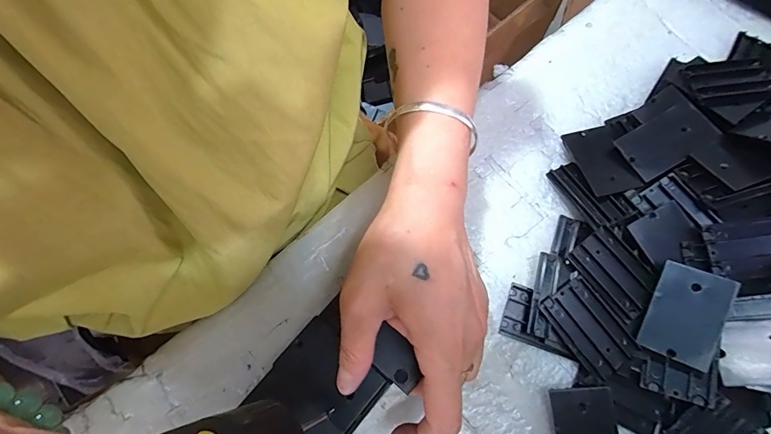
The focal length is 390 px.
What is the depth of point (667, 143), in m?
0.27
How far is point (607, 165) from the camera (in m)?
0.28
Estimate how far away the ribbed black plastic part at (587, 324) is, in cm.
24.4
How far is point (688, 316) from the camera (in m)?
0.23
